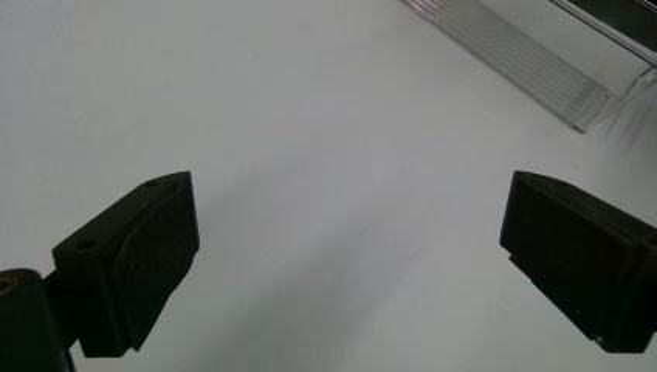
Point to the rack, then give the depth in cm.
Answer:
[543,53], 35.3 cm

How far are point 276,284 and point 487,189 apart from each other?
0.16 m

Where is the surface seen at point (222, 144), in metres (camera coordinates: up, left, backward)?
(0.026, 0.067, -0.211)

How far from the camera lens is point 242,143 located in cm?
21.4

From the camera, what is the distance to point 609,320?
6.6 centimetres

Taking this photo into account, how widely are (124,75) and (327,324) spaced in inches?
8.03

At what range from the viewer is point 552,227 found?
7.9 cm

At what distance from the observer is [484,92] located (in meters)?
0.30

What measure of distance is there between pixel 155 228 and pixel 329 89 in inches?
8.10

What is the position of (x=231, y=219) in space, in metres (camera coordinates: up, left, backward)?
(-0.018, 0.054, -0.187)

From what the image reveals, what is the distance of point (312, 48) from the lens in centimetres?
27.7

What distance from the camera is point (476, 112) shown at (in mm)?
282

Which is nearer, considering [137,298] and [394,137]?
[137,298]

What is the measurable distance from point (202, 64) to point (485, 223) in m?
0.23

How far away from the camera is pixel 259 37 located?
27.1 centimetres

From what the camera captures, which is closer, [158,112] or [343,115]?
[158,112]

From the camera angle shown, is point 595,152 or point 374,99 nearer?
point 374,99

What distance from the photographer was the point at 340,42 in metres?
0.29
